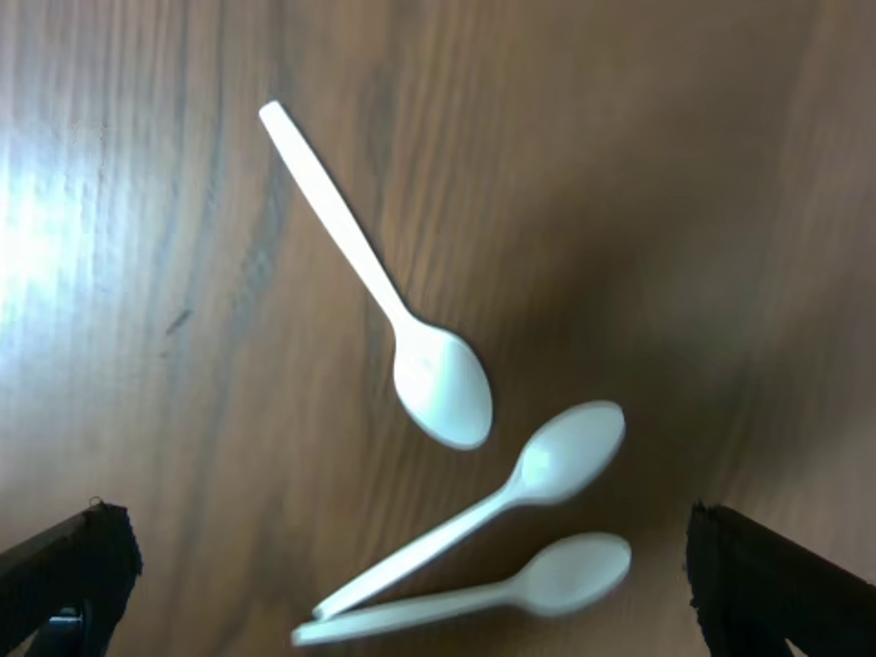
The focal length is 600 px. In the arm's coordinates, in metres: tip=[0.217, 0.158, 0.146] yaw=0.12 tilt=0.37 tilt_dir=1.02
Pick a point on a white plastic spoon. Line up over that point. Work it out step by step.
White plastic spoon: pixel (579, 566)
Where the gripper would land: (313, 346)
Offset right in the image ≈ 0.127 m
Offset up in the image ≈ -0.115 m
Image right, in the arm's axes = (cos(yaw), sin(yaw)) = (cos(0.12), sin(0.12)) = (0.993, 0.120)
Image up, in the arm's axes = (-sin(yaw), cos(yaw)) = (-0.120, 0.993)
Move = offset right × image right + offset up × image up = 0.127 × (0.993, 0.120) + (-0.115) × (-0.120, 0.993) = (0.140, -0.099) m
New position = tip + move = (0.217, 0.158) + (0.140, -0.099) = (0.357, 0.059) m
Length of the move = √(0.140² + (-0.099)²) = 0.171 m
Lined up before the move (within 0.02 m)? 0.171 ≥ 0.02, so no
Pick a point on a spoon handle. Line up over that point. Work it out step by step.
Spoon handle: pixel (300, 157)
Where the gripper would land: (313, 346)
Offset right in the image ≈ -0.004 m
Offset up in the image ≈ 0.076 m
Image right, in the arm's axes = (cos(yaw), sin(yaw)) = (cos(0.12), sin(0.12)) = (0.993, 0.120)
Image up, in the arm's axes = (-sin(yaw), cos(yaw)) = (-0.120, 0.993)
Move = offset right × image right + offset up × image up = -0.004 × (0.993, 0.120) + 0.076 × (-0.120, 0.993) = (-0.013, 0.075) m
New position = tip + move = (0.217, 0.158) + (-0.013, 0.075) = (0.204, 0.233) m
Length of the move = √((-0.013)² + 0.075²) = 0.076 m
Lined up before the move (within 0.02 m)? 0.076 ≥ 0.02, so no
